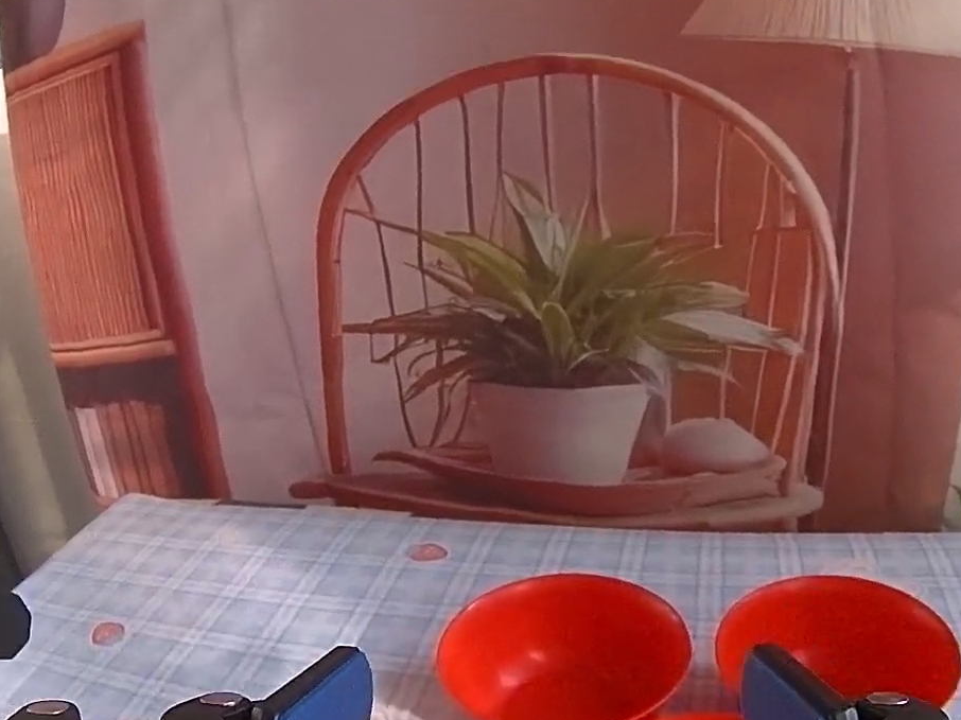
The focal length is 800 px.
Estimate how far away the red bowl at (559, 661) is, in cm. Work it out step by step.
Actual span ≈ 10.8 cm
Edge pixels: (471, 714), (660, 598)
Span in the image = √((660 − 471)² + (714 − 598)²) = 222 px
Depth = focal length × actual span ÷ span in the image = 800 × 10.8 ÷ 222 = 38.9 cm
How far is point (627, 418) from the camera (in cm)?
62.8
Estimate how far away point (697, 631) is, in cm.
43.9
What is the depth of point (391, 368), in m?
0.64
